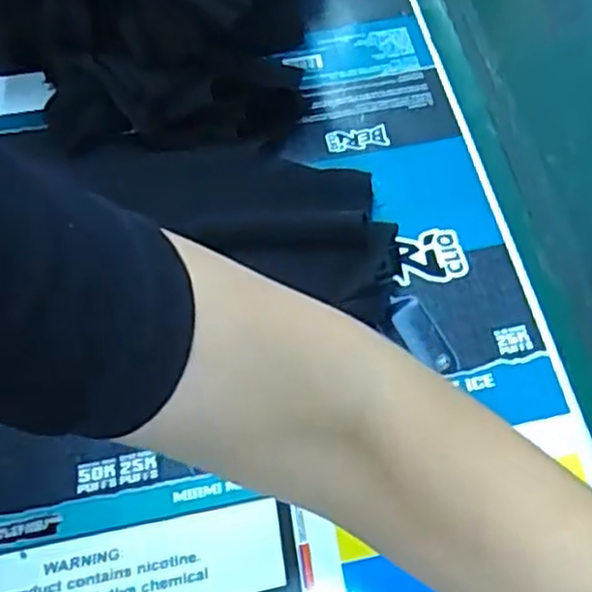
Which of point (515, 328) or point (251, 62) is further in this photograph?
point (251, 62)

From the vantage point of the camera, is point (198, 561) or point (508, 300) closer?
point (198, 561)

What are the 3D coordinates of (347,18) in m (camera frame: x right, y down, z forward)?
(0.040, -0.214, 0.545)

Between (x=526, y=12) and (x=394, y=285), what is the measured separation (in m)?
0.287

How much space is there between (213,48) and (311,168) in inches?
3.84

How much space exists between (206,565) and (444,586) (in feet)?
0.403

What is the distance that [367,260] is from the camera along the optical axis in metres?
0.411

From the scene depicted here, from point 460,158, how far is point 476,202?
38mm

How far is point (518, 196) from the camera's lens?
0.448 meters

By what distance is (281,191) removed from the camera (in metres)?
0.438

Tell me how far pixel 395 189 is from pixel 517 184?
81 mm

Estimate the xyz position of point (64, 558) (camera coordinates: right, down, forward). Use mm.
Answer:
(-106, 122, 360)

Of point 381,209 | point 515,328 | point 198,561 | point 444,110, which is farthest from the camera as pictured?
point 444,110

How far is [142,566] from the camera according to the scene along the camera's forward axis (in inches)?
14.00

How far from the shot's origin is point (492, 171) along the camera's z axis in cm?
45.9

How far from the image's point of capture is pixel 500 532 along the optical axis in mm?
262

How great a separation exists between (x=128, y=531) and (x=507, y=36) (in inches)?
17.51

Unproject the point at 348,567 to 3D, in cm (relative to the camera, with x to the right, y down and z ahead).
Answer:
(2.6, 12.6, 34.5)

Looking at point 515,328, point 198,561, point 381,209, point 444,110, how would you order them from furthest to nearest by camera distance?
point 444,110, point 381,209, point 515,328, point 198,561

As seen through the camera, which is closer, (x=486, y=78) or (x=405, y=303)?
(x=405, y=303)

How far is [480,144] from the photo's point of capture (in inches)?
18.62

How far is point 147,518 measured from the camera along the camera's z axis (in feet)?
1.206

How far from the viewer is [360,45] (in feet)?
1.727
